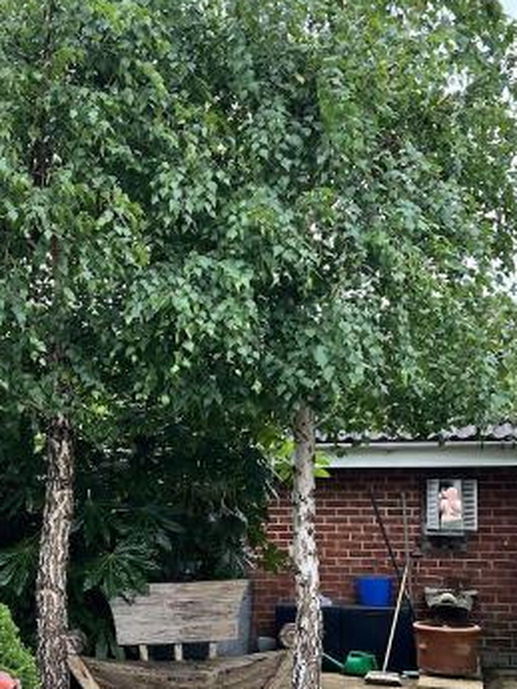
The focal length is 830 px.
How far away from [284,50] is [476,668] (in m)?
5.24

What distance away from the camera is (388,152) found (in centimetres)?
479

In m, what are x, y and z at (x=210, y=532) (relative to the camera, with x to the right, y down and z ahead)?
(-0.34, 1.34, 5.87)

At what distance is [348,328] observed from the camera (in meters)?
4.13

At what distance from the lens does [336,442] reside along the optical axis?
7.46m

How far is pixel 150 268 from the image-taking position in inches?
158

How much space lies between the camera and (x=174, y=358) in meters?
4.14

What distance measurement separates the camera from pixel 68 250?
3945mm

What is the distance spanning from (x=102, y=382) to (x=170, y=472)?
1525 mm

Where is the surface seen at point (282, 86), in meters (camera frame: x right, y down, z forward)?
(0.12, -1.34, 4.54)

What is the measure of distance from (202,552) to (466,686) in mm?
2458

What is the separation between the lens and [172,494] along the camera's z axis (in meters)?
5.86

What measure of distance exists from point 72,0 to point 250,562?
4.08m

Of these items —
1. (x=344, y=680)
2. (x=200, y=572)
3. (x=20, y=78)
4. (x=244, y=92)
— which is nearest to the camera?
(x=20, y=78)

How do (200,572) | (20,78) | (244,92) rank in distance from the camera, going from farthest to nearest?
(200,572) → (244,92) → (20,78)

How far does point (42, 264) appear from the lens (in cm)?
396

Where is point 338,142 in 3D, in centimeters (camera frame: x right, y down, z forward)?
(39, -99, 428)

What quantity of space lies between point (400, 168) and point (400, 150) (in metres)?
0.21

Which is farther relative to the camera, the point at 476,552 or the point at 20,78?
the point at 476,552

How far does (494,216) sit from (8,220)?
312 cm

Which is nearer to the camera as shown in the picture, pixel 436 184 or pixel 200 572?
pixel 436 184

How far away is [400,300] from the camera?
14.6 ft

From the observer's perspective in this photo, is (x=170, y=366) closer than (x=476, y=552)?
Yes
